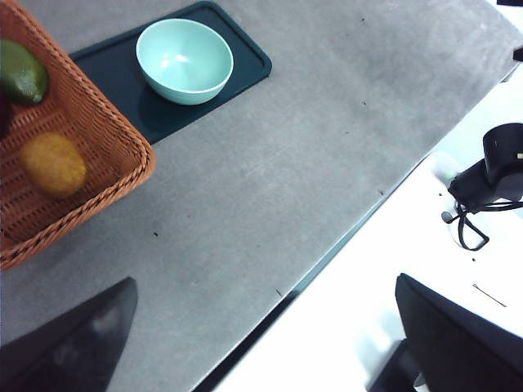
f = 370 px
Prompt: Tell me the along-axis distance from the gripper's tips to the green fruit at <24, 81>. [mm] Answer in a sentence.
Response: Along the tool axis, the green fruit at <24, 81> sits beyond the tool tip by 315 mm.

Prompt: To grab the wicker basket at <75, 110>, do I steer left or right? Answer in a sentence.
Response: Relative to the end effector, the wicker basket at <75, 110> falls on the left.

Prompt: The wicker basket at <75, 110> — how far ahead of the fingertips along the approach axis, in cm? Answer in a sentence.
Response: Measured along the approach axis, the fingertips are short of the wicker basket at <75, 110> by 33.6 cm.

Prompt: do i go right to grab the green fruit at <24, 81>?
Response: no

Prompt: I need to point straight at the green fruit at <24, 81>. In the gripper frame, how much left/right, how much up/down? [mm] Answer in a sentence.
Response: To line the gripper up with the green fruit at <24, 81> in its own frame, it should move 263 mm left and 47 mm up.

